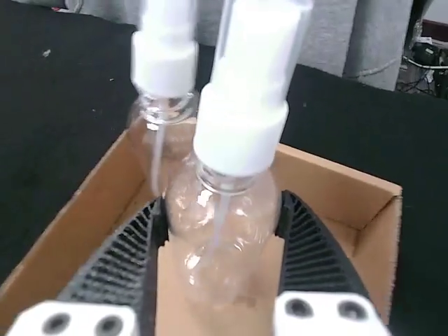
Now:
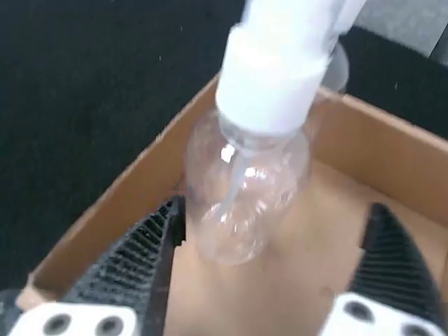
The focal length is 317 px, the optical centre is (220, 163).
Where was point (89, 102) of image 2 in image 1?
[31, 164]
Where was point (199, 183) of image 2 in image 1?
moved
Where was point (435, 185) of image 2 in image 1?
[331, 190]
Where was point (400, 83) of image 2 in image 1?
[307, 101]
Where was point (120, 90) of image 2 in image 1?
[59, 149]
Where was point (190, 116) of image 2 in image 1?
[108, 167]
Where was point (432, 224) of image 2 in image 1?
[344, 223]
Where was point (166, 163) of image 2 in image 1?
[94, 212]
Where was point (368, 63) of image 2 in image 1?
hidden
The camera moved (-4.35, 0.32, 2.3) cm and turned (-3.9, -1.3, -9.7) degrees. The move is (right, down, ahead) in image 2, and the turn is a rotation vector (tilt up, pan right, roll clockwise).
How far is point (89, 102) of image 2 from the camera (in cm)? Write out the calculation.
In image 1: (31, 164)
Lens distortion: small
Corrected for the turn = (31, 164) rotated by (3.9, 1.3, 9.7) degrees = (44, 112)
Disparity in x = 44 - 89 = -45 px
Pixels from centre = 44 - 220 = -176 px
Depth = (focal length × move right - pixels from centre × move ahead) / disparity = (317 × (-4.35) - (-176) × 2.3) / (-45) = (-1378.95 - (-404.8)) / (-45) = -974.15 / (-45) = 21.6 cm
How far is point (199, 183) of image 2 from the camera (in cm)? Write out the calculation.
In image 1: it moved, so can't triangulate
Estimated depth ≈ 11.4 cm
